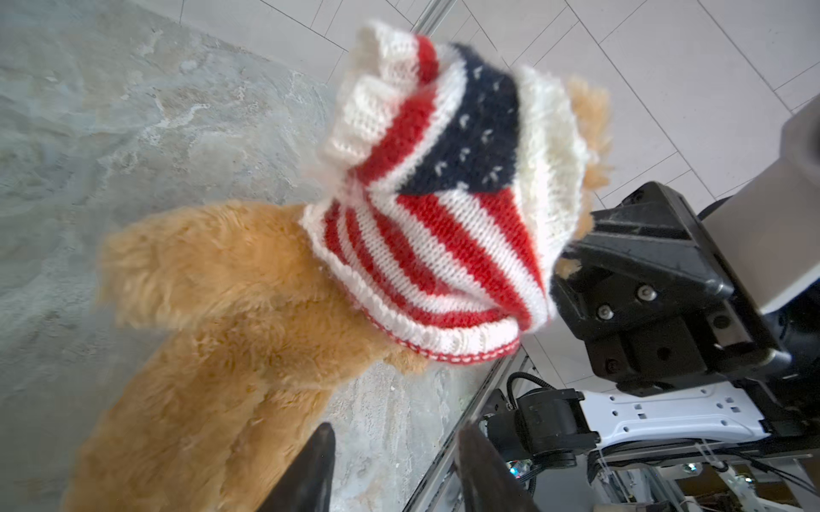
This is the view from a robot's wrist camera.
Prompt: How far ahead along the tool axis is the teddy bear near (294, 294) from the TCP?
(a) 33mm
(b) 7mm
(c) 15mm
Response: (a)

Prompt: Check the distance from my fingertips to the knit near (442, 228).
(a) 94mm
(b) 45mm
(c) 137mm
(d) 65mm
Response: (d)

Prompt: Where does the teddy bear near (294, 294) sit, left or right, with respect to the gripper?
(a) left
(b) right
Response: (a)

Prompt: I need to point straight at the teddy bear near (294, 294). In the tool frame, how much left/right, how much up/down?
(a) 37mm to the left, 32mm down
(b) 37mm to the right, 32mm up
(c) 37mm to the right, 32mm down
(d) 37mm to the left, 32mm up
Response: (d)

